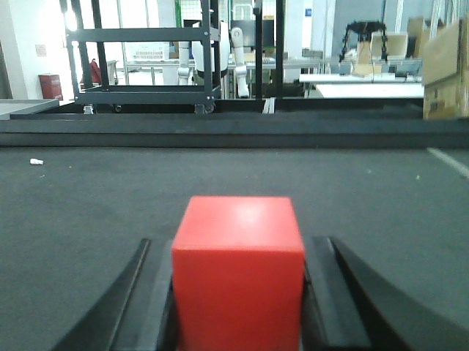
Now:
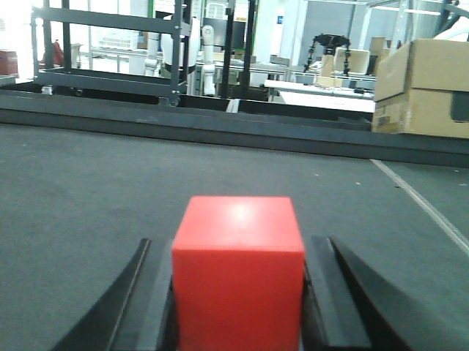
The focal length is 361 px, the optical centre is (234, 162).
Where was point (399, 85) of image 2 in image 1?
[451, 66]
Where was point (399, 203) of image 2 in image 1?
[467, 196]
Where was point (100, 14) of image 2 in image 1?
[131, 29]
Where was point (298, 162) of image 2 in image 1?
[347, 159]
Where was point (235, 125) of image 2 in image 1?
[275, 126]
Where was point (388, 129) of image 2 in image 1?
[442, 114]
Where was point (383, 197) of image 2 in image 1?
[449, 191]
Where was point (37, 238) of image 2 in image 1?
[88, 263]
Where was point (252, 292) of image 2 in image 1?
moved
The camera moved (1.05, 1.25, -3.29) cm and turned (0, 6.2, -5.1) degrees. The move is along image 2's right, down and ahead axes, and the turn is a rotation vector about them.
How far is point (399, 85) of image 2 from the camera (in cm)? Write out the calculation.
Same point in image 1: (451, 66)
Lens distortion: small
Without the rotation = (451, 66) rotated by (0, -6.2, 5.1) degrees = (408, 88)
Shift in x = 408 − 399 = 9 px, too small to triangulate
Estimated depth ≈ 99.7 cm
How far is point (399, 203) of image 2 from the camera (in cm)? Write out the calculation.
Same point in image 1: (467, 196)
Lens distortion: small
Without the rotation = (467, 196) rotated by (0, -6.2, 5.1) degrees = (412, 212)
Shift in x = 412 − 399 = 13 px
Pixels from centre = 412 − 234 = 178 px
Depth = (focal length × move right − pixels from centre × move ahead) / shift = (361 × 1.05 − 178 × (-3.29)) / 13 = (379.05 − (-585.62)) / 13 = 964.67 / 13 = 74.2 cm
